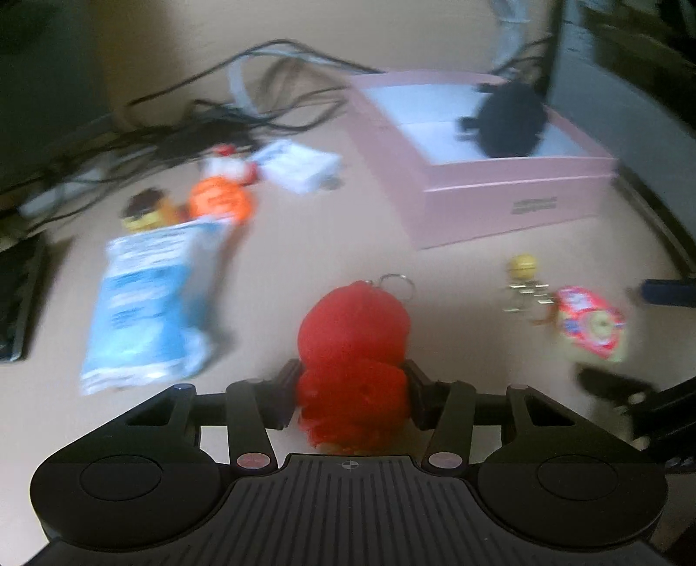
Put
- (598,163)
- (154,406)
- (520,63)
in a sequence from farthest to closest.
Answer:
(520,63), (598,163), (154,406)

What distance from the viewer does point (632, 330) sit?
167mm

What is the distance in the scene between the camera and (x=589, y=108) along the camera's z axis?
0.879 ft

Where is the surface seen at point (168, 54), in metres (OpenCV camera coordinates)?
(-0.219, -0.279, 0.269)

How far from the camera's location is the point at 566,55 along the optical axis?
0.864 feet

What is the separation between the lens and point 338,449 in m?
0.098

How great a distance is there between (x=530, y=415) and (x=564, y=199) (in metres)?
0.203

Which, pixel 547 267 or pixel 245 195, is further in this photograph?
pixel 245 195

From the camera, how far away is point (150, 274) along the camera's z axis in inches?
6.09

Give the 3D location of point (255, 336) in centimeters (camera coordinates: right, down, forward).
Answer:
(-5.5, 2.8, 18.0)

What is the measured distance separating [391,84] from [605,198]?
10.06 inches

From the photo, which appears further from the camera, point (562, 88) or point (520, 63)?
point (520, 63)

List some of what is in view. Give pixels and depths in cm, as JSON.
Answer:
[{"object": "red plush toy", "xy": [354, 348], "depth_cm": 12.0}, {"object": "desk", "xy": [456, 305], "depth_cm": 18.8}, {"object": "pink box", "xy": [513, 196], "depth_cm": 19.4}]

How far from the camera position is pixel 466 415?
3.15 inches

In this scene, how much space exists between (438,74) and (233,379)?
34.2cm

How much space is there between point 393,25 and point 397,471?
1.440 feet

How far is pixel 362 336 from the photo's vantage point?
121mm

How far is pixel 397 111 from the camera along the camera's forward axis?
1.027ft
